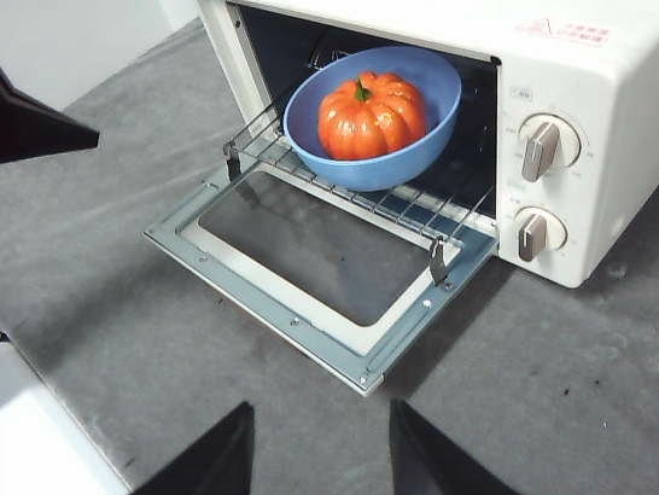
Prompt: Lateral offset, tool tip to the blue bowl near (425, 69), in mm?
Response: 81 mm to the right.

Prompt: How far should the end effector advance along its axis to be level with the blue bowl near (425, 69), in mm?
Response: 344 mm.

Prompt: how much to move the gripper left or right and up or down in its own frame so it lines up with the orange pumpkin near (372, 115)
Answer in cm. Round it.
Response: 4 cm to the right; 5 cm up.

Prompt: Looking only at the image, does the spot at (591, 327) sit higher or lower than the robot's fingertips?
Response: Higher.

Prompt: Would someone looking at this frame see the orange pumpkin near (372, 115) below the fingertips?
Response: No.

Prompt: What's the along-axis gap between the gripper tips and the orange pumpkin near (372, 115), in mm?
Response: 306 mm.

